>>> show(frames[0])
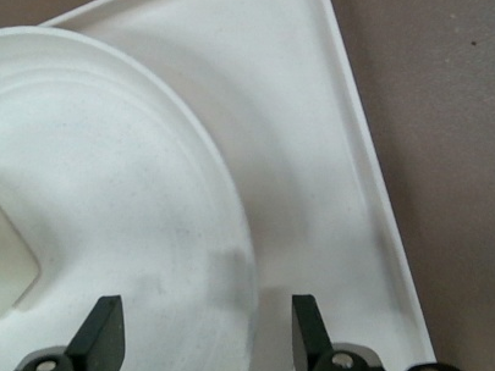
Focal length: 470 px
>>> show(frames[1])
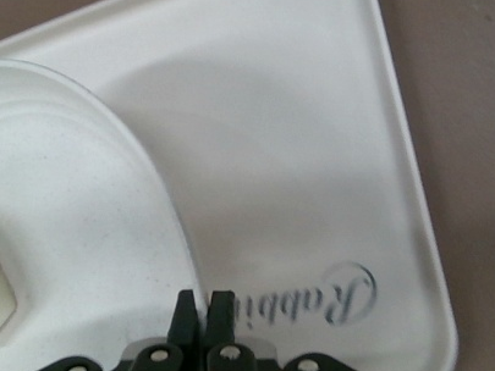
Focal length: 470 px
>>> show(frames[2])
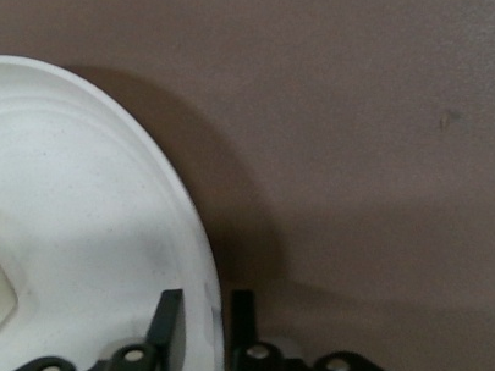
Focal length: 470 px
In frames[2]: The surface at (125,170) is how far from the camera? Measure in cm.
17.4 centimetres.
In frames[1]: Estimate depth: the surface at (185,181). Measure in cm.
24.0 centimetres.
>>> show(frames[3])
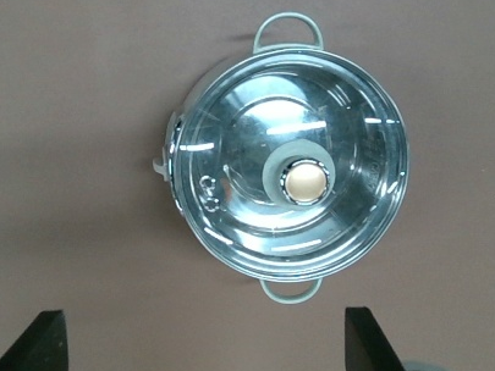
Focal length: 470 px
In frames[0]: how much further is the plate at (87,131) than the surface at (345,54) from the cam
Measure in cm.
2.9 centimetres.
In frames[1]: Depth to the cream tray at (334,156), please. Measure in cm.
21.8 centimetres.
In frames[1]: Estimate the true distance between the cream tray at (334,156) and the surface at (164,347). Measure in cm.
12.5 centimetres.
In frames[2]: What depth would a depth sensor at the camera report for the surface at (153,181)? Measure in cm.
17.0 centimetres.
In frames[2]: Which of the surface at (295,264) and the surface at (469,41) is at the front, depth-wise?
The surface at (469,41).
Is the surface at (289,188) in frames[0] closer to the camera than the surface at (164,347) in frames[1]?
No.
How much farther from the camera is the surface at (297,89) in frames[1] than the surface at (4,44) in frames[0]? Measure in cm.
3.7 centimetres.
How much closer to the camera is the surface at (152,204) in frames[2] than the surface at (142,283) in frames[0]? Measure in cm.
2.7 centimetres.
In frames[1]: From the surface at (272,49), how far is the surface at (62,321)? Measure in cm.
15.3 centimetres.
